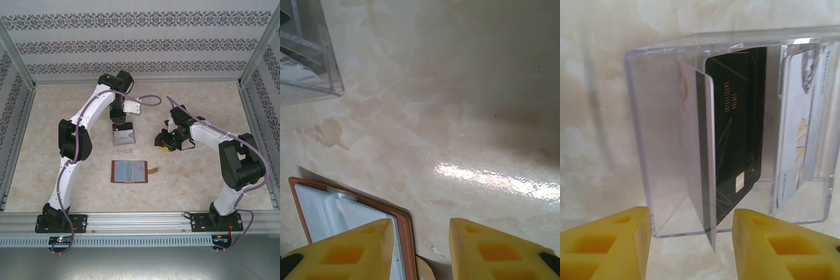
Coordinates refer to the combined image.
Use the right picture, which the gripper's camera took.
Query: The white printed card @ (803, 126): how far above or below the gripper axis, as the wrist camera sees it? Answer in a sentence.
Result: It's 12 millimetres up.
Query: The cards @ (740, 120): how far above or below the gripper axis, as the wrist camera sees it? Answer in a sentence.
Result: It's 14 millimetres up.
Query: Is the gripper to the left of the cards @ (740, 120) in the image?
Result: Yes
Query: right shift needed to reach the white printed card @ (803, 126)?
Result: Yes
